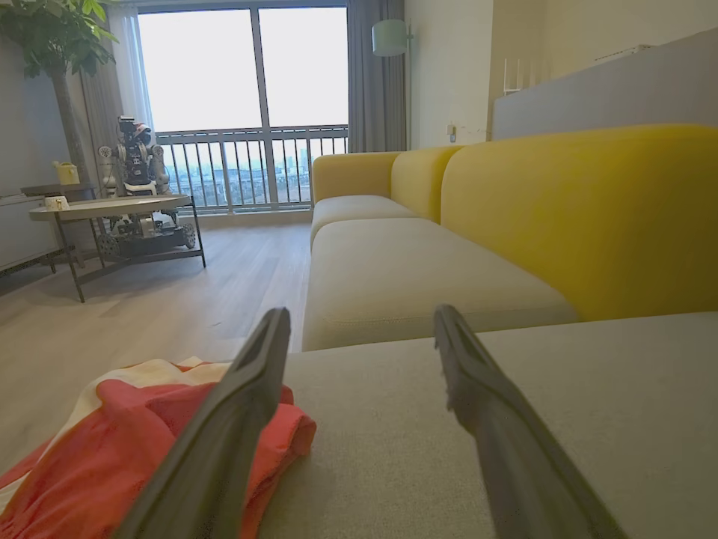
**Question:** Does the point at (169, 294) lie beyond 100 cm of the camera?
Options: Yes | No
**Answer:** Yes

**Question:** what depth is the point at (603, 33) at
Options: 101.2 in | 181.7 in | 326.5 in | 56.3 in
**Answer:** 56.3 in

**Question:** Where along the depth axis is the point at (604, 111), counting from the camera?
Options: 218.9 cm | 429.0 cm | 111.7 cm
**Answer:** 111.7 cm

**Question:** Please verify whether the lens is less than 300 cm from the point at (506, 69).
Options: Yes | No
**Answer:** Yes

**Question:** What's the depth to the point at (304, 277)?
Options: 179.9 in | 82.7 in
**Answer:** 82.7 in

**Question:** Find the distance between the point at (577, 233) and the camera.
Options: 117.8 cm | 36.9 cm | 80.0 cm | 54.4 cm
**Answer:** 80.0 cm

